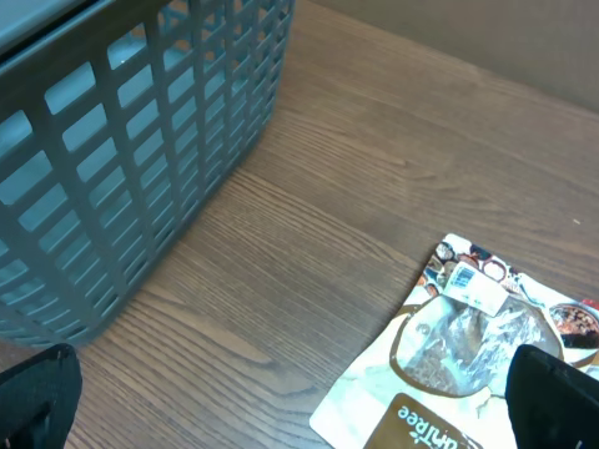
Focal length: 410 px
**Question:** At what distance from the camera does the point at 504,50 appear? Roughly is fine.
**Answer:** 60 cm

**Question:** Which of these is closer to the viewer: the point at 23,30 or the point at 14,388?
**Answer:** The point at 14,388

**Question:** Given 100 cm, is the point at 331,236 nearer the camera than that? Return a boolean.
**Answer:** True

